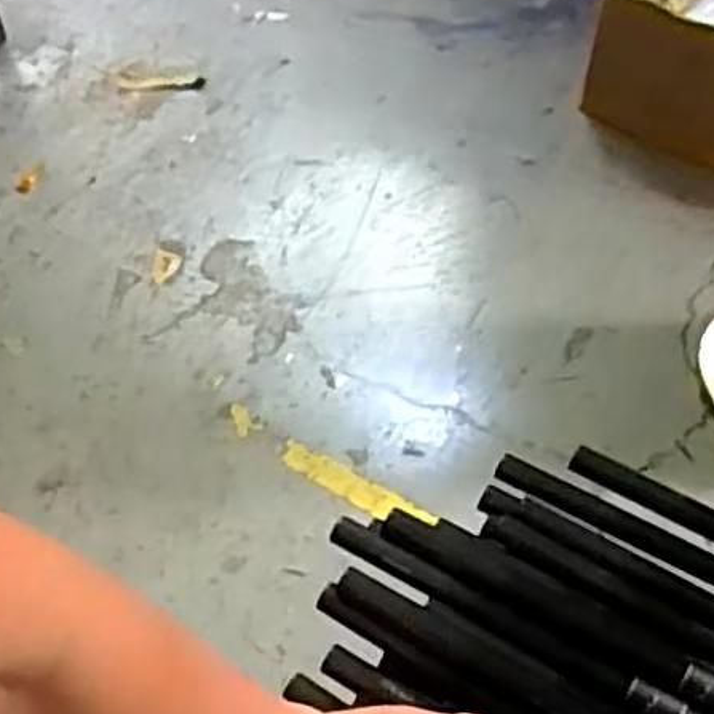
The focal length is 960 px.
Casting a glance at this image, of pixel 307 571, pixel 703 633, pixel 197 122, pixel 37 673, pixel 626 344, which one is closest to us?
pixel 37 673

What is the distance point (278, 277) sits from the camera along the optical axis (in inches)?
57.01

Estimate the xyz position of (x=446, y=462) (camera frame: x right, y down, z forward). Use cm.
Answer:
(11.4, 13.9, 124.6)

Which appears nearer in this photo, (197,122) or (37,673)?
(37,673)

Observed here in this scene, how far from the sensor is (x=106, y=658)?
1.035ft

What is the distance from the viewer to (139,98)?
166.1 centimetres

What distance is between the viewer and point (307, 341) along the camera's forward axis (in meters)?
1.372

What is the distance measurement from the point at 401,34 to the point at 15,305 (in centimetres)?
80.6

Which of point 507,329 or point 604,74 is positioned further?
point 604,74

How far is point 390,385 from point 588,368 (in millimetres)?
262

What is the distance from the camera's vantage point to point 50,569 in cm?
30.3

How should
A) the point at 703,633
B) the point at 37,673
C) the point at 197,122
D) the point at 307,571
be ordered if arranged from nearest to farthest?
the point at 37,673
the point at 703,633
the point at 307,571
the point at 197,122

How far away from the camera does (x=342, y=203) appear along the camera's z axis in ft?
5.029

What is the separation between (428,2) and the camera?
69.51 inches

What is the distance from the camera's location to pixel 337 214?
1.522m

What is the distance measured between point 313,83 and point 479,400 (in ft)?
2.374

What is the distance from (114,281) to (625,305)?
30.10 inches

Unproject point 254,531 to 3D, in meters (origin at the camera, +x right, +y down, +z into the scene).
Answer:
(-0.130, 0.221, 1.186)

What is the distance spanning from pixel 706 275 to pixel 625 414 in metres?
0.330

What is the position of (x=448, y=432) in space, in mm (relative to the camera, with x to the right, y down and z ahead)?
(119, 103, 1282)

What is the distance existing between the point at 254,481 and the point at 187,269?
1.258ft

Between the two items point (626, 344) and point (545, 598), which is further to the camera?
point (626, 344)

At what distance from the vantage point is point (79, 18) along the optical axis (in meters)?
1.844
